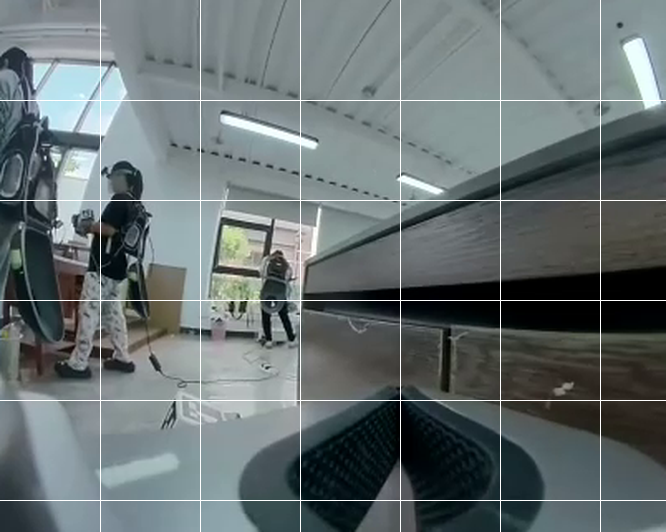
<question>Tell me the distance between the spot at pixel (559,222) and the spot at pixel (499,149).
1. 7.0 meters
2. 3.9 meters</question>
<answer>2</answer>
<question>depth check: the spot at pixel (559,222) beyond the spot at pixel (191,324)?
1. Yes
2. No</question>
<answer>2</answer>
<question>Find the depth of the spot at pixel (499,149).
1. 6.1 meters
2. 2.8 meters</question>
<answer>2</answer>
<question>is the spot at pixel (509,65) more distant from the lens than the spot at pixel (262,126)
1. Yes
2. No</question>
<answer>2</answer>
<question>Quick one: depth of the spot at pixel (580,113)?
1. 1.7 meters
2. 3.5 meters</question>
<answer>1</answer>
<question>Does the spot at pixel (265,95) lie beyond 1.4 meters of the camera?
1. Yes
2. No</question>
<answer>1</answer>
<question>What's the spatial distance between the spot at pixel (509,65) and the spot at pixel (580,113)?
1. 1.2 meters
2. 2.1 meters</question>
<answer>1</answer>
